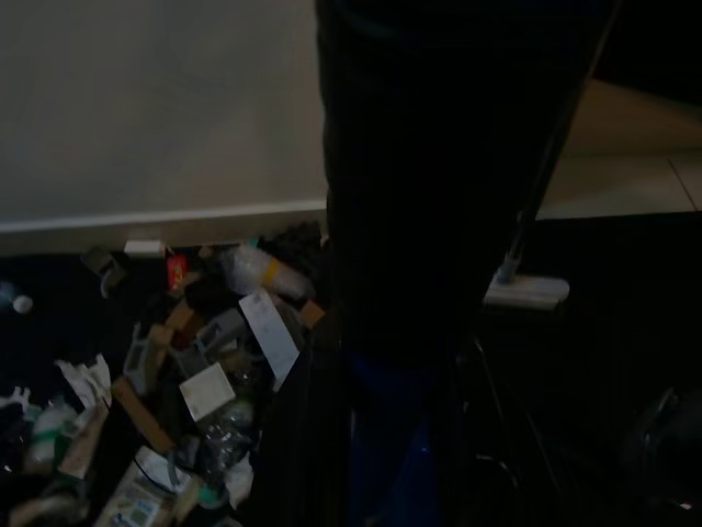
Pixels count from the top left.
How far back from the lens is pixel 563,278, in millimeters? 793
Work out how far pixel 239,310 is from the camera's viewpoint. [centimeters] 71.5
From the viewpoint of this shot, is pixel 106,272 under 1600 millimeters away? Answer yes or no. yes
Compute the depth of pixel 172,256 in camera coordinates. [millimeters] 792
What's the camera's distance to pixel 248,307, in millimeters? 690
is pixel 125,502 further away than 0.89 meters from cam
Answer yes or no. no
